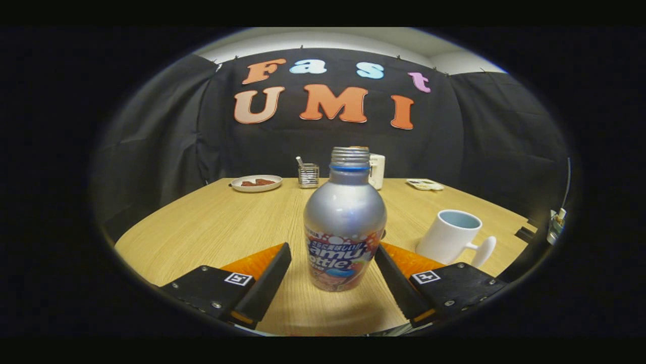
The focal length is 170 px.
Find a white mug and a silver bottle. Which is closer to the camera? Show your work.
White mug: pixel (450, 236), depth ~ 13.5 cm
Silver bottle: pixel (344, 222), depth ~ 9.8 cm
Depths: 9.8 < 13.5
Closer to the camera: silver bottle
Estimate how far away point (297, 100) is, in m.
0.643
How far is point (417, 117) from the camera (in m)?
0.654
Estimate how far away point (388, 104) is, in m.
0.640
